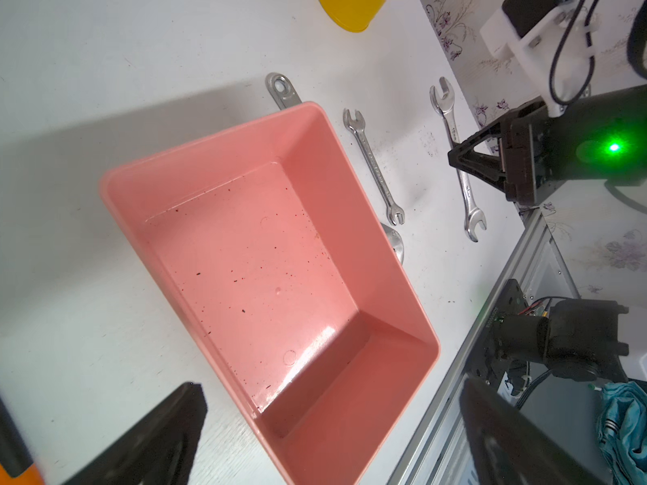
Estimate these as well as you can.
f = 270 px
Operator: How far into the scene is the spot at pixel (384, 389), counting from the camera?
Robot: ~24.0 centimeters.
Operator: Say the depth of the spot at pixel (576, 79).
Robot: ~19.6 centimeters.
Operator: How far apart are the spot at pixel (327, 88) and the spot at pixel (451, 198) in real space, point to point?
Robot: ~24.7 centimeters.
Operator: Quick one: the spot at pixel (451, 198) or the spot at pixel (327, 88), which is farther out from the camera?
Robot: The spot at pixel (451, 198).
Operator: The spot at pixel (189, 253) vs the spot at pixel (177, 177), which is nearer the lens?
Robot: The spot at pixel (177, 177).
Operator: What depth would a depth sensor at the camera report for the spot at pixel (245, 358)?
Robot: ~23.9 centimeters.
Operator: How far would I have to move to get from the spot at pixel (189, 253) to the spot at pixel (576, 79) in a straight line?
Robot: ~32.8 centimeters.
Operator: Could you work out the distance between the spot at pixel (245, 358) and the spot at pixel (384, 389)?
Robot: ~12.4 centimeters.
